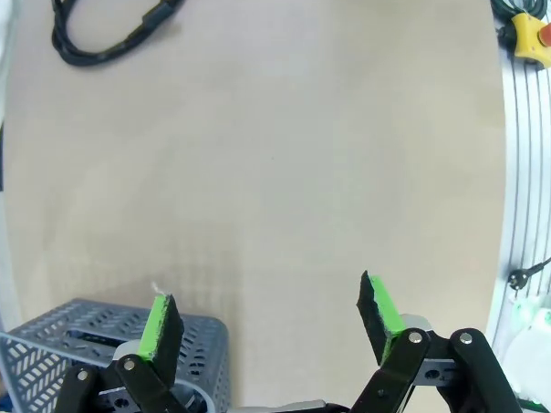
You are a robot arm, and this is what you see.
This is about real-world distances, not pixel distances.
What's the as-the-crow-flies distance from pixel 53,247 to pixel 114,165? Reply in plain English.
Close to 13.1 centimeters.
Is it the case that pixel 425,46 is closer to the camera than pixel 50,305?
yep
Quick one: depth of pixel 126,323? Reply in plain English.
Roughly 28.7 centimeters.
